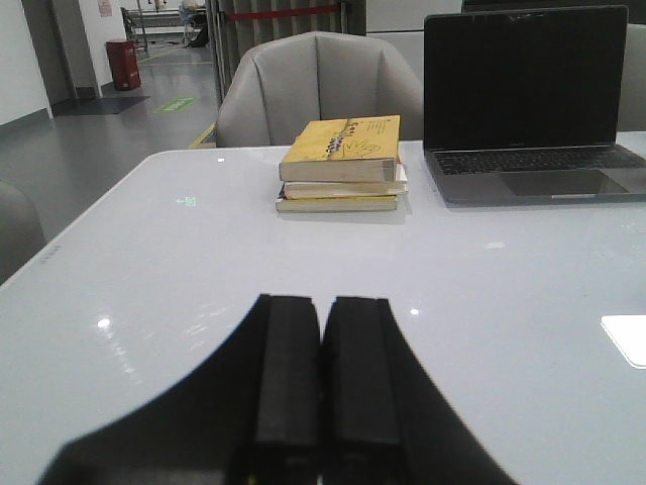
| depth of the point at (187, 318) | 43.3 centimetres |
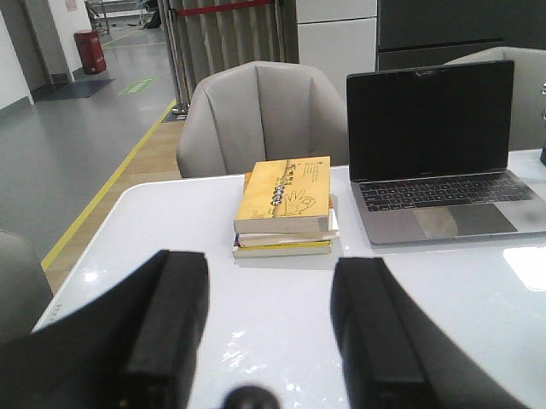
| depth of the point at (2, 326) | 70.3 centimetres |
